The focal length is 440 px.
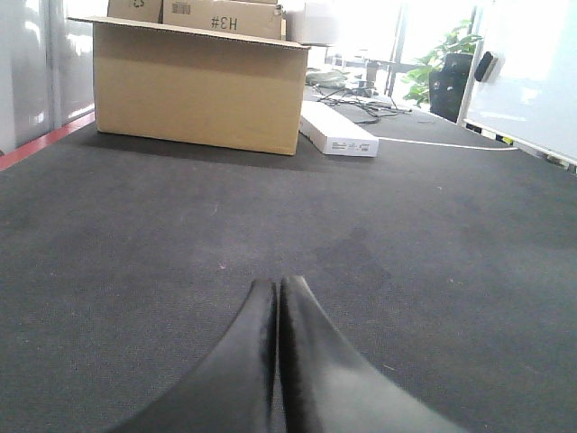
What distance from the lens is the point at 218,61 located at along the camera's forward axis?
0.940 metres

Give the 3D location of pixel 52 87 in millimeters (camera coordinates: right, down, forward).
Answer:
(-525, -255, 1036)

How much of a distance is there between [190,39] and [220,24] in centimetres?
7.9

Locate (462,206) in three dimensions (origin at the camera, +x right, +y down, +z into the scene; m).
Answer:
(0.338, 0.017, 0.828)

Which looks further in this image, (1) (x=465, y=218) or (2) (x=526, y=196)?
(2) (x=526, y=196)

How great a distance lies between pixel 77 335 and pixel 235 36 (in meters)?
0.646

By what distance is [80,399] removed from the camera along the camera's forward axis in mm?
312

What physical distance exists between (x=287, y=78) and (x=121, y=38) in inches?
13.85

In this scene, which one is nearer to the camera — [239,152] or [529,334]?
[529,334]

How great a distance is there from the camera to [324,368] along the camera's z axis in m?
0.074

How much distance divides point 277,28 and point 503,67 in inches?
41.93

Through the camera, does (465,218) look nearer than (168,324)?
No

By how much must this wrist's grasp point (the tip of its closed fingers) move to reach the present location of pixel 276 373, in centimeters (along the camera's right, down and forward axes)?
(-0.2, 6.9, 13.2)

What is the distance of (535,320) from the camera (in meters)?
0.480

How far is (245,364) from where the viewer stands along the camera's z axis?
0.248 feet

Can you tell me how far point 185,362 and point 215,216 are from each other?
0.307 m

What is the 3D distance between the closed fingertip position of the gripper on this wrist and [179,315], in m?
0.317

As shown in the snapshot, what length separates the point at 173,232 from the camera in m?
0.576

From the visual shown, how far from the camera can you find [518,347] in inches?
16.96

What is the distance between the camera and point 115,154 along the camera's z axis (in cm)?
87.5

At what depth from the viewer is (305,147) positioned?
44.60 inches

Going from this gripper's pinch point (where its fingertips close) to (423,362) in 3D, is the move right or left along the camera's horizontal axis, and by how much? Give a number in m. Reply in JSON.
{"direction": "right", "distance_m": 0.125}

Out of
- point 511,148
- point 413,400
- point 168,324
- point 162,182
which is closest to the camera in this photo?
point 413,400

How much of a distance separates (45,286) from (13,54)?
2.025 feet

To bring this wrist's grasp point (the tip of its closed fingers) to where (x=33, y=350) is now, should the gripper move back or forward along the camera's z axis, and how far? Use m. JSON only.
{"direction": "forward", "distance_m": 0.230}

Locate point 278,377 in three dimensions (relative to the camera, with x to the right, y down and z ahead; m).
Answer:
(0.000, 0.042, 0.105)

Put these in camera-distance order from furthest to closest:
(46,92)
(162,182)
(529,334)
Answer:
(46,92)
(162,182)
(529,334)
